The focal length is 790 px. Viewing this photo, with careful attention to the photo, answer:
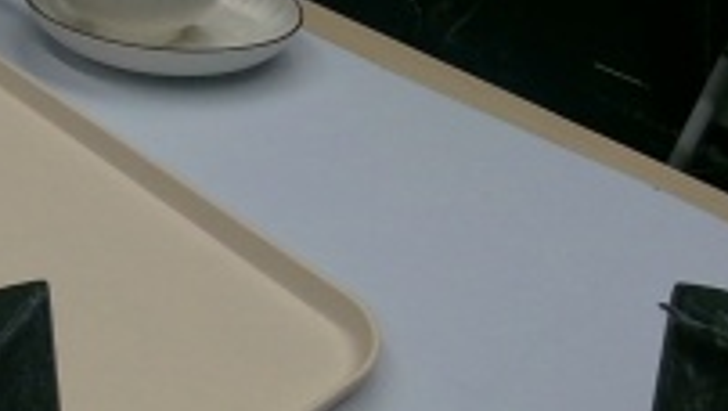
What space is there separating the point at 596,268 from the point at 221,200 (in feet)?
0.614

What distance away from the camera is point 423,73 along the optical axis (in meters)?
0.619

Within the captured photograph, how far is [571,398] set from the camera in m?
0.313

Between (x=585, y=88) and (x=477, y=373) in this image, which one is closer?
(x=477, y=373)

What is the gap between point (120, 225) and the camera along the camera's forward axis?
0.344 meters

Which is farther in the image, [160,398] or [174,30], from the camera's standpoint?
[174,30]

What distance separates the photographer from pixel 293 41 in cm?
57.4

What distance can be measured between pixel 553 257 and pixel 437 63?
28.7cm

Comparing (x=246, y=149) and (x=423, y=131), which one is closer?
(x=246, y=149)

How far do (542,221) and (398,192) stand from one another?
0.077 meters

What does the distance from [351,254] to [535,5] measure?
1.879 metres

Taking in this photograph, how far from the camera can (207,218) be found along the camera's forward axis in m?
0.353

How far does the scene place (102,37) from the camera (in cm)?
47.5

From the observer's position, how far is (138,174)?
0.375 meters

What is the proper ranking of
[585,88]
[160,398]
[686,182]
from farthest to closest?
[585,88] > [686,182] > [160,398]

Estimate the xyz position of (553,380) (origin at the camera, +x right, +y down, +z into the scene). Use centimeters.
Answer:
(7.6, 7.1, 32.0)

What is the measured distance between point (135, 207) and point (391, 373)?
145mm

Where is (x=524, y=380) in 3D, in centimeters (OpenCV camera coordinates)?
(6.4, 7.0, 31.6)

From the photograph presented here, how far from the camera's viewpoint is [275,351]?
0.297 metres

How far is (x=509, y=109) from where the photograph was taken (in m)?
0.594

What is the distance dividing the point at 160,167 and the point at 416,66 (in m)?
0.308

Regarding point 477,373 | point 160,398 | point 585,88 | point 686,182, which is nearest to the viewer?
point 160,398

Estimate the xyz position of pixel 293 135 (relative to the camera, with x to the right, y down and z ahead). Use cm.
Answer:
(-4.1, -4.0, 45.4)
